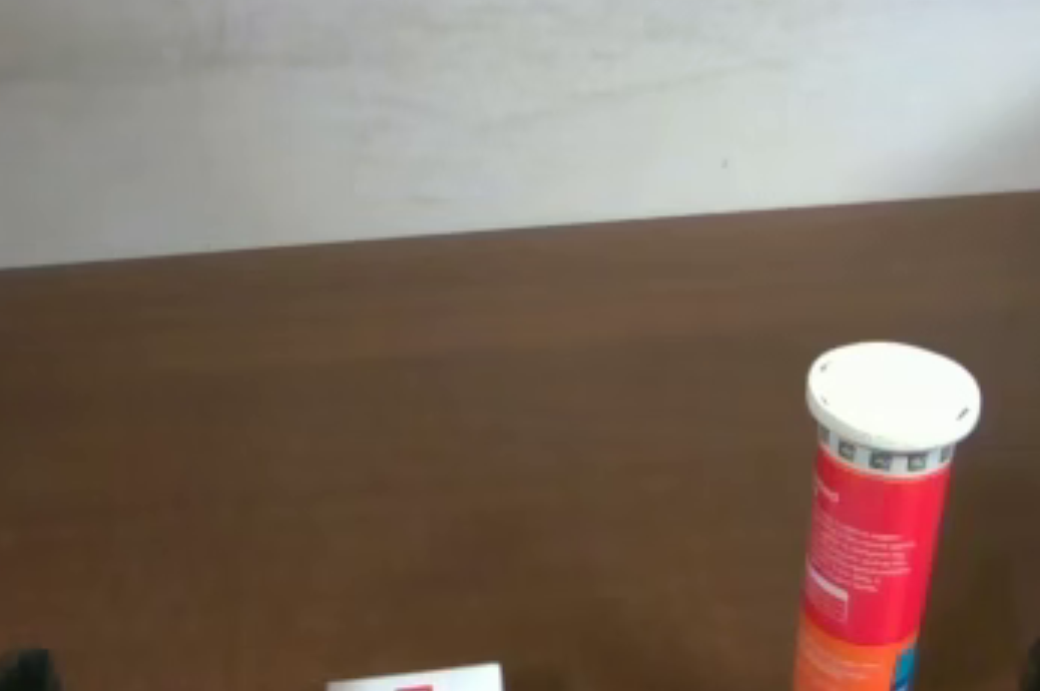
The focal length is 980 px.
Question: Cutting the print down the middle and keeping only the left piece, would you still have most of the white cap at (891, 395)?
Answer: no

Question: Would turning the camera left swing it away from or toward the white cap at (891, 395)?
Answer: away from

